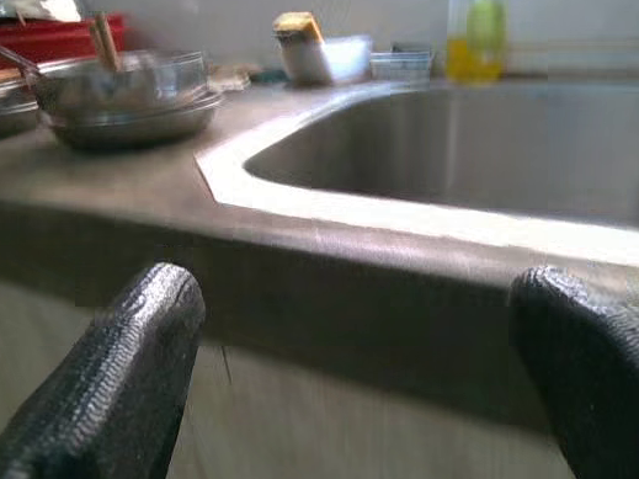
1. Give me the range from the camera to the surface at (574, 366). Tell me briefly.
Approximately 80 mm.
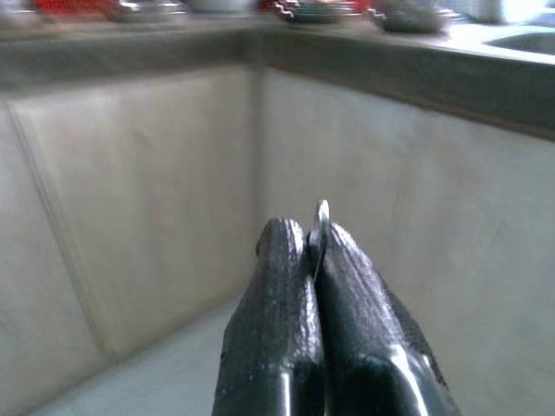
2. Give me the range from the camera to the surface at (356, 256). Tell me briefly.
Approximately 78 mm.
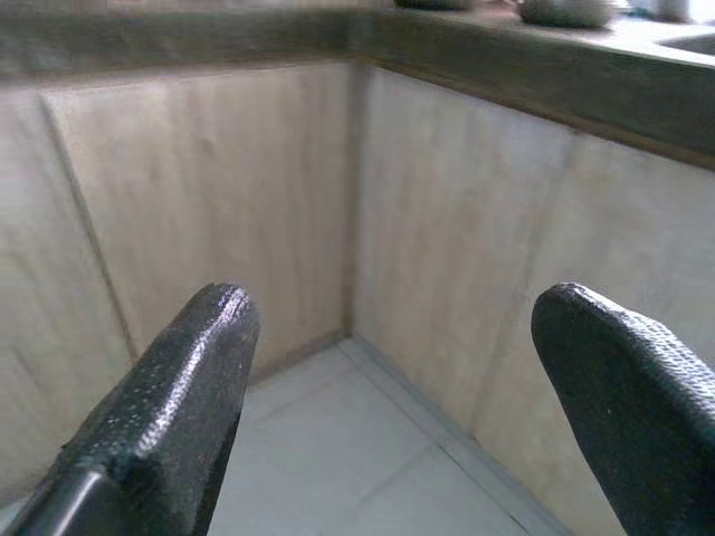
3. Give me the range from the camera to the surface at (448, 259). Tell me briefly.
Approximately 843 mm.
